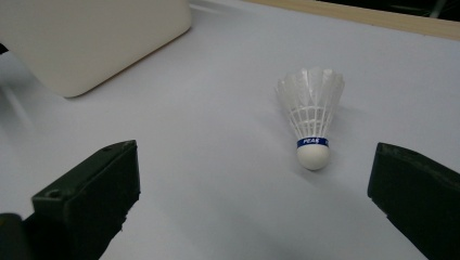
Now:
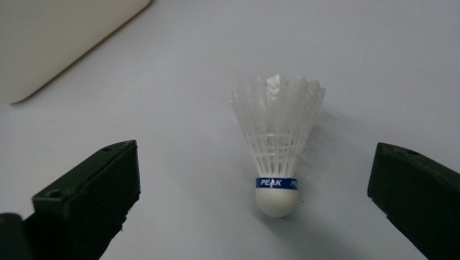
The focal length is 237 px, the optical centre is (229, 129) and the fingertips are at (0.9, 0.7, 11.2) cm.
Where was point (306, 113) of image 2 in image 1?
[335, 94]
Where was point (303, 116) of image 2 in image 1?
[333, 96]
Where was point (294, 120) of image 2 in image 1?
[327, 98]
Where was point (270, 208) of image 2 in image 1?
[309, 161]
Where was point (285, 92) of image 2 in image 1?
[322, 78]
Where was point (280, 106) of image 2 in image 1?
[318, 87]
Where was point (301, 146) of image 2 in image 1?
[330, 119]
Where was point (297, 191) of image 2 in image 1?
[329, 150]
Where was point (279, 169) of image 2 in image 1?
[317, 132]
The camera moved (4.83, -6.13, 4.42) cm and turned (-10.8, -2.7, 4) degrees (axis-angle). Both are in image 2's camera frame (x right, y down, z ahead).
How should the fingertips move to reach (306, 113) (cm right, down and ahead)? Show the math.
In image 1: (335, 94)
Lens distortion: small
With the camera's turn undone = (335, 94) rotated by (10.8, 2.7, -4) degrees = (350, 37)
Parallax in y = 37 - 113 = -76 px
Pixels from centre = 37 - 129 = -92 px
Depth = (focal length * move down - pixels from centre * move ahead) / parallax = (237 * (-6.13) - (-92) * 4.42) / (-76) = (-1452.81 - (-406.64)) / (-76) = -1046.17 / (-76) = 13.8 cm
Right of the camera = (x - centre x) * depth / focal length = (306 - 229) * 13.8 / 237 = 4.5 cm
Down from the camera = (y - centre y) * depth / focal length = (113 - 129) * 13.8 / 237 = -0.9 cm
Offset = (right, down, depth) - fingertips = (4.5, -0.9, 13.8) - (0.9, 0.7, 11.2) = (3.6, -1.6, 2.6) cm
Is that point where the fingertips would close? no
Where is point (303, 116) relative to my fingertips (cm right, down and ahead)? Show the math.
In image 1: (333, 96)
Lens distortion: small
With the camera's turn undone = (333, 96) rotated by (10.8, 2.7, -4) degrees = (348, 39)
Parallax in y = 39 - 116 = -77 px
Pixels from centre = 39 - 129 = -90 px
Depth = (focal length * move down - pixels from centre * move ahead) / parallax = (237 * (-6.13) - (-90) * 4.42) / (-77) = (-1452.81 - (-397.8)) / (-77) = -1055.01 / (-77) = 13.7 cm
Right of the camera = (x - centre x) * depth / focal length = (303 - 229) * 13.7 / 237 = 4.3 cm
Down from the camera = (y - centre y) * depth / focal length = (116 - 129) * 13.7 / 237 = -0.8 cm
Offset = (right, down, depth) - fingertips = (4.3, -0.8, 13.7) - (0.9, 0.7, 11.2) = (3.4, -1.5, 2.5) cm
Is that point where the fingertips would close? no
